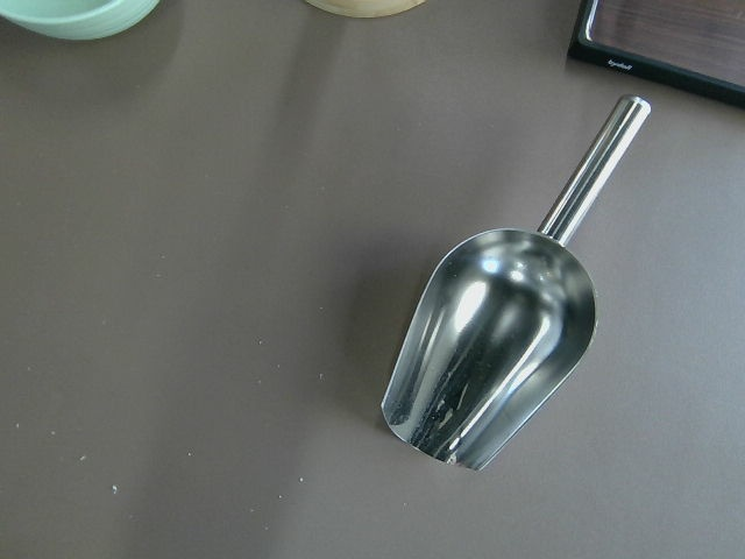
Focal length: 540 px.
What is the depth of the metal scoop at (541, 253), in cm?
30.7
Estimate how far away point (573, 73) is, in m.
0.360
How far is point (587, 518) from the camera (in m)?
0.328
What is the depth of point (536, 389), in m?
0.308
